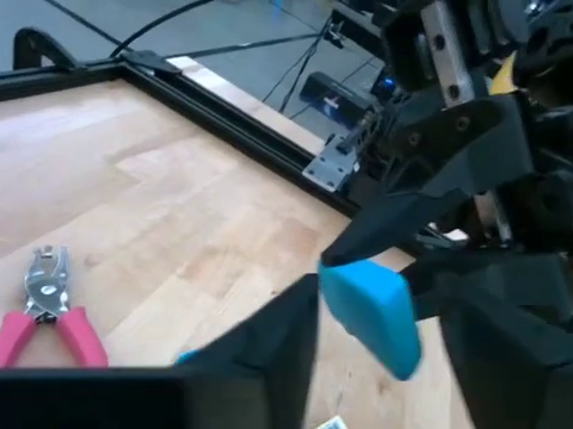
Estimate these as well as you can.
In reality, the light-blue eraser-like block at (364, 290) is 3.1 centimeters wide.
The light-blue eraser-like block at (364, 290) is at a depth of 9.8 centimeters.
